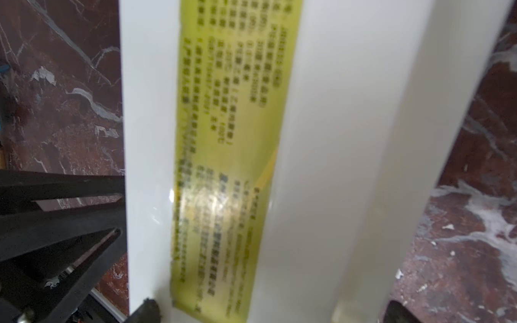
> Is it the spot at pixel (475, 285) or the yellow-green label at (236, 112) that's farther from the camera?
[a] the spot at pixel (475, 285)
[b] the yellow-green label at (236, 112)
a
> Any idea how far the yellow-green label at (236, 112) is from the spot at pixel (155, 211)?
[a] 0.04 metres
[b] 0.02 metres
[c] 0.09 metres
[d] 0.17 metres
a
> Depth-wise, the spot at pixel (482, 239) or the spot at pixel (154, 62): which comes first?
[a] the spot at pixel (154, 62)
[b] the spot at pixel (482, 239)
a
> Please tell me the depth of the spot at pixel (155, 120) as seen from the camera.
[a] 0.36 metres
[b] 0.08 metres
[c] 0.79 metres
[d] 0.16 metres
b
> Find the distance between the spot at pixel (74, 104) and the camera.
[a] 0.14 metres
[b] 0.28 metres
b
